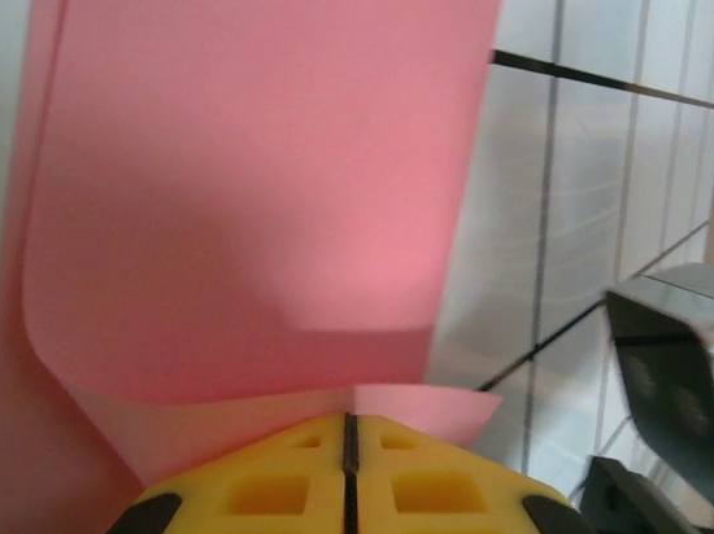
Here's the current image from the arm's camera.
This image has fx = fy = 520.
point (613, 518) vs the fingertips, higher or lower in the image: lower
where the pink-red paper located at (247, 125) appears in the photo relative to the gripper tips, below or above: above
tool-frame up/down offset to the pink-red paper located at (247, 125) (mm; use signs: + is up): 54
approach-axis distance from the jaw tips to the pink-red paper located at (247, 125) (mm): 14
